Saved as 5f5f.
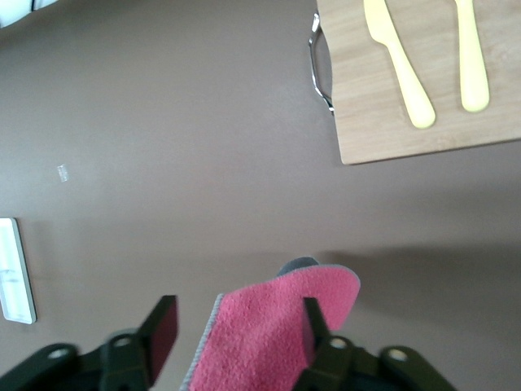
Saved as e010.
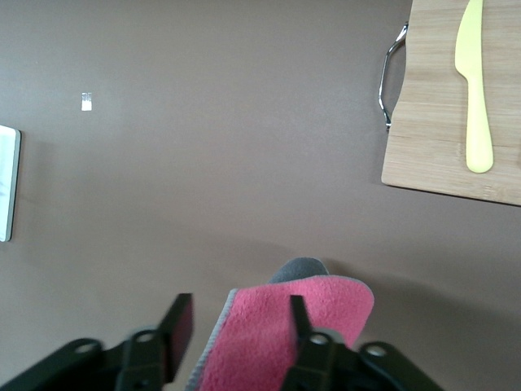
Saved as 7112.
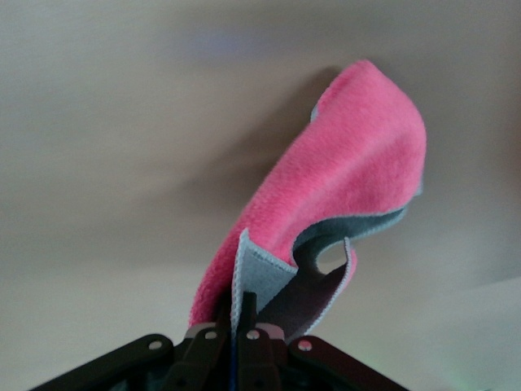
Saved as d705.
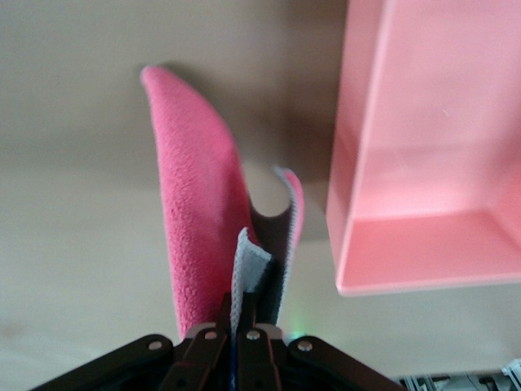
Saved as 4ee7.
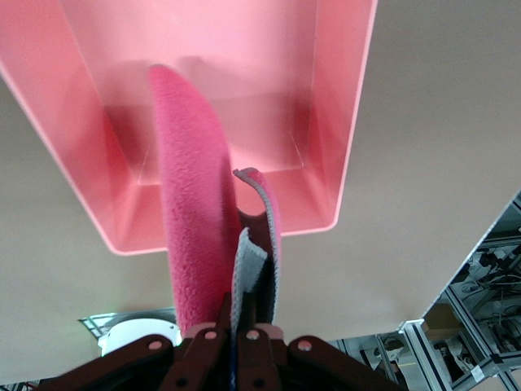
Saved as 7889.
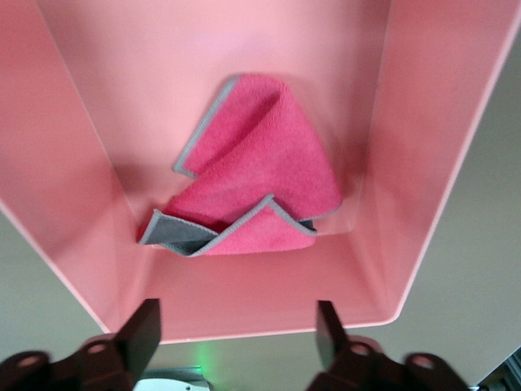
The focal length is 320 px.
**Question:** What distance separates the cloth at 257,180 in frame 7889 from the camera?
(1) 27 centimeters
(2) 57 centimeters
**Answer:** 1

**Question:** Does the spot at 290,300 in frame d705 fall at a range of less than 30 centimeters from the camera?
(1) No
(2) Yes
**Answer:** 1

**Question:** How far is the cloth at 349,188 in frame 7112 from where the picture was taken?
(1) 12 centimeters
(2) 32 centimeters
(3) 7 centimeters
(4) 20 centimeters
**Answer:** 4

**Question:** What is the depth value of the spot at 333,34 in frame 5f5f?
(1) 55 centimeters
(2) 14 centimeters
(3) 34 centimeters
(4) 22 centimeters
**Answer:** 3

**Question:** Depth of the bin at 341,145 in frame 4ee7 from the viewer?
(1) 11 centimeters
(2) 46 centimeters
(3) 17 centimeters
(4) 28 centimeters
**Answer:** 4

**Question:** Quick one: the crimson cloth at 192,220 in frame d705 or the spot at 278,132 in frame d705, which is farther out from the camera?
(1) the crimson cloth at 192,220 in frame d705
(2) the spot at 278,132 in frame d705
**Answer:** 2

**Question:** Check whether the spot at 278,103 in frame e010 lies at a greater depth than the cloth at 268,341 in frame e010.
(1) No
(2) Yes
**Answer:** 2

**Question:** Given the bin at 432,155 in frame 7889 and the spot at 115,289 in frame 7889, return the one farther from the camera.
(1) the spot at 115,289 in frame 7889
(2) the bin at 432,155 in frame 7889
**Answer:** 1

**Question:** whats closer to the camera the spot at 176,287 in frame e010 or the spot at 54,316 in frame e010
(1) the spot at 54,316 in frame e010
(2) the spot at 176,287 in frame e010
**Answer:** 2

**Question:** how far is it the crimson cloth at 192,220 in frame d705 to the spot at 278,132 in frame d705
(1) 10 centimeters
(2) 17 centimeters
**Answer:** 2

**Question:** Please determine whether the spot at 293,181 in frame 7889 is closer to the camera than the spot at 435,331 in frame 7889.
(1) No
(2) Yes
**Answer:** 2

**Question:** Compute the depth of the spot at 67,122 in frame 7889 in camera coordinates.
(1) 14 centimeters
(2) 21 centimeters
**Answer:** 2

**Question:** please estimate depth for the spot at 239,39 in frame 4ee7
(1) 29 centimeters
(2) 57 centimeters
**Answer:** 1

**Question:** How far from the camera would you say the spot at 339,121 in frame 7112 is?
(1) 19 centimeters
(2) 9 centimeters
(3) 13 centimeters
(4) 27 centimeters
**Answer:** 1

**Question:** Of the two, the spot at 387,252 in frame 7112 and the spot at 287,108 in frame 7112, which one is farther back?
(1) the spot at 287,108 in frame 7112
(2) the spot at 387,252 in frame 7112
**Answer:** 2

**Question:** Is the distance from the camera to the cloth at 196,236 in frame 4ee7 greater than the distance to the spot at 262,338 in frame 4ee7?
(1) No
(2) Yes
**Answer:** 2

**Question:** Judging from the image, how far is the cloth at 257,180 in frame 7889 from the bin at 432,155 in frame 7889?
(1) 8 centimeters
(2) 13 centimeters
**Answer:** 2

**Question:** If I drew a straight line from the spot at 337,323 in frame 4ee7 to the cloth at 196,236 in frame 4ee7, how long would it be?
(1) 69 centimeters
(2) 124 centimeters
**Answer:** 1

